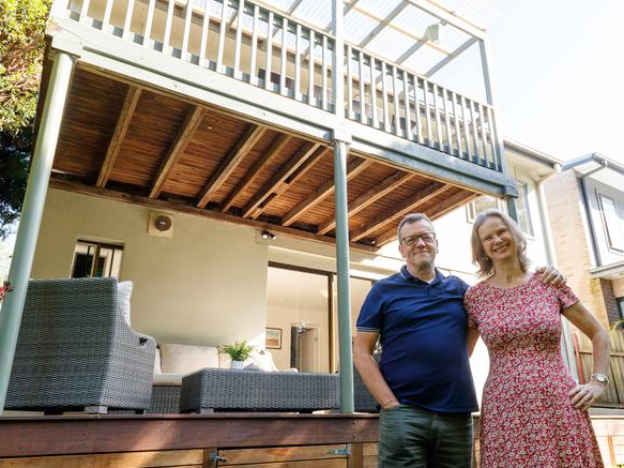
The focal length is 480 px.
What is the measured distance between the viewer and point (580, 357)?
28.8 feet

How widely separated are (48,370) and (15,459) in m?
0.58

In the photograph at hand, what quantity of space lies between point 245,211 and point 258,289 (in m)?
1.07

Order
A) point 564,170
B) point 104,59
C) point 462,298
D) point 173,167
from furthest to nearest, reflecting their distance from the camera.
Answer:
point 564,170, point 173,167, point 104,59, point 462,298

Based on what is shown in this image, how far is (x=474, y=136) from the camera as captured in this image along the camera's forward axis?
5507 millimetres

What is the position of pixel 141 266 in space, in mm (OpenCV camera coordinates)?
(-2082, 392, 5809)

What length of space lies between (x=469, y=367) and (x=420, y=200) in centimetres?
446

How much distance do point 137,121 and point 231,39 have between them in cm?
321

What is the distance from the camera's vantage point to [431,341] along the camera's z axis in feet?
5.63

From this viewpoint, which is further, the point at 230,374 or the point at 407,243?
the point at 230,374

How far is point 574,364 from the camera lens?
8.26m

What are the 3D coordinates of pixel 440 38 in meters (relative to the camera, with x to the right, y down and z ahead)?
(1.74, -2.65, 6.47)

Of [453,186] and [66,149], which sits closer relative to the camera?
[66,149]

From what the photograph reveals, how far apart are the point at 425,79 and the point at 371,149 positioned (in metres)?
1.36

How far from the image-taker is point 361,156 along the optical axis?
15.9 feet

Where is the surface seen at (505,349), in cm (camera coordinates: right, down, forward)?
(64, 38, 160)

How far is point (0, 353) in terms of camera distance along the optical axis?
247cm

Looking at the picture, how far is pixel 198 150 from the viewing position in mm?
5020

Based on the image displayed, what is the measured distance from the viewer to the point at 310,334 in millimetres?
9888

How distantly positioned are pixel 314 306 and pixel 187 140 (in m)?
5.77

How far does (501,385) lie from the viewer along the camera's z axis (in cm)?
159

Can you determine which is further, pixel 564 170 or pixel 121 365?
pixel 564 170

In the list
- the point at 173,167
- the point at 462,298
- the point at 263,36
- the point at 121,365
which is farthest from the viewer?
the point at 263,36
